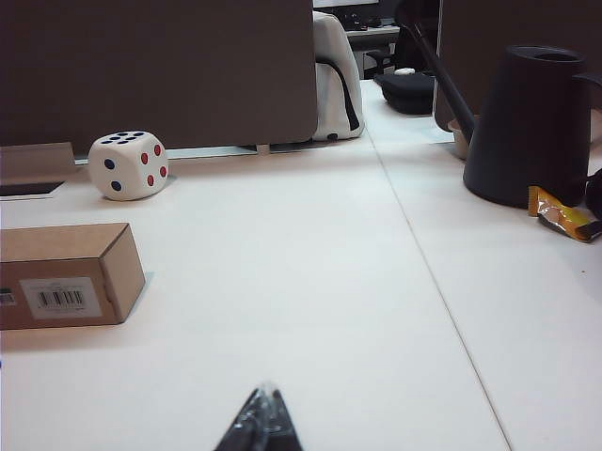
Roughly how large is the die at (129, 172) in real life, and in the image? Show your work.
Real size ≈ 10.5 cm
Edge pixels: (122, 131), (134, 200)
Size in pixels = √((134 − 122)² + (200 − 131)²) = 70 px
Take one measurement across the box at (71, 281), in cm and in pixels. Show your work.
Real size ≈ 8.9 cm
Edge pixels: (69, 226), (74, 326)
Size in pixels = √((74 − 69)² + (326 − 226)²) = 100 px
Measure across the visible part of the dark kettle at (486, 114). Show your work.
Real size ≈ 16.8 cm
Edge pixels: (464, 182), (508, 47)
Size in pixels = √((508 − 464)² + (182 − 47)²) = 142 px
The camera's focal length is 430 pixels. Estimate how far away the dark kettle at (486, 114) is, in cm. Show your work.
Depth = focal length × real size ÷ size in pixels = 430 × 16.8 ÷ 142 = 50.9 cm
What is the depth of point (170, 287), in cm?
41.1
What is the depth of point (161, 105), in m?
0.71
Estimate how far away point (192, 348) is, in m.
0.34
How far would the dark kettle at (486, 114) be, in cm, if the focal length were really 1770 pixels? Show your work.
Depth = focal length × real size ÷ size in pixels = 1770 × 16.8 ÷ 142 = 209.4 cm
